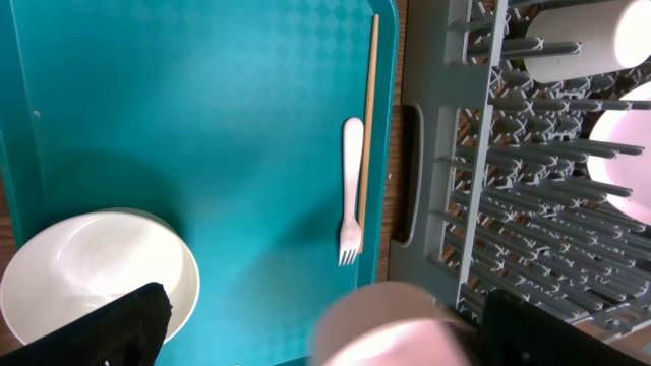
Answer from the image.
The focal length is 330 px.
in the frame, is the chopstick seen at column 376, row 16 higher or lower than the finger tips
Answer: higher
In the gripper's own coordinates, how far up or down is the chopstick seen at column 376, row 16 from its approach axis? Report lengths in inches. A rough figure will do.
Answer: 3 in up
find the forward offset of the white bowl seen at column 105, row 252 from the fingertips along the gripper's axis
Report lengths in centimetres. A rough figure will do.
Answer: 14 cm
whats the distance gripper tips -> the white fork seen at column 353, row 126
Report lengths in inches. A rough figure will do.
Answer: 10 in
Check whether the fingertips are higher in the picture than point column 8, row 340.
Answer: yes
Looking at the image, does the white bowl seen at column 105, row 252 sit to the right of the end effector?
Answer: no
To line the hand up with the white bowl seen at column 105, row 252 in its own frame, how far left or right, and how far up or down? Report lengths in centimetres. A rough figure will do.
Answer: 18 cm left, 9 cm down
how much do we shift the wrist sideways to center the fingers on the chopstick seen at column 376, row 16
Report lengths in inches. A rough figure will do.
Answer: 2 in right
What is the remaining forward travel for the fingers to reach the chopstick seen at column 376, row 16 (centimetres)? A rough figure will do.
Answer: 27 cm
